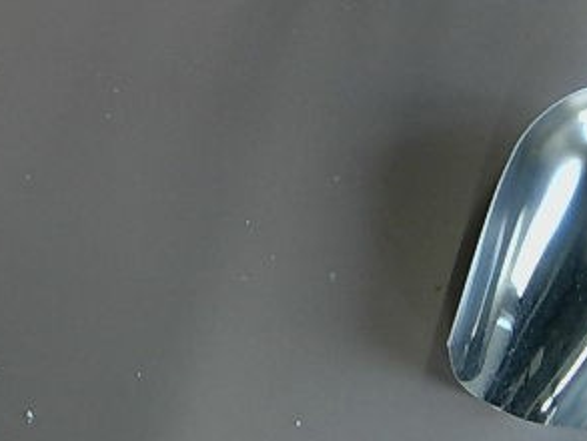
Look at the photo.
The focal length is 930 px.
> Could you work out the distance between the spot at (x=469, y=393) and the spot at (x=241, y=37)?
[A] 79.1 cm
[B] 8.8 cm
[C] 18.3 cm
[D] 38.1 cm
C
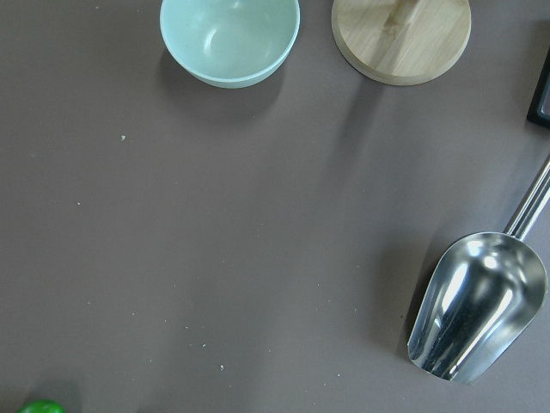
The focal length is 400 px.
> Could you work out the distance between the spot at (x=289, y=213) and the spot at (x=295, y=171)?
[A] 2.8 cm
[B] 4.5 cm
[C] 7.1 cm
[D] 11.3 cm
B
